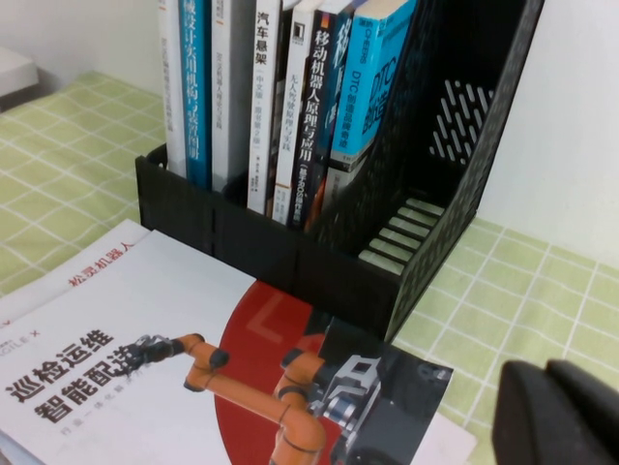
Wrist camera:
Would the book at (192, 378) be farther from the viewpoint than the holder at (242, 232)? No.
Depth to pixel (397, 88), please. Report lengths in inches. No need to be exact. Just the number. 20
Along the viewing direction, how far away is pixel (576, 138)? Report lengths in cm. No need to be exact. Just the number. 57
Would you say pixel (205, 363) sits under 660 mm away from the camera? Yes.
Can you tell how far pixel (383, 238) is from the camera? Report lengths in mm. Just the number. 610
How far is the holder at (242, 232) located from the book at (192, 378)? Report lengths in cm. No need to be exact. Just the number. 12
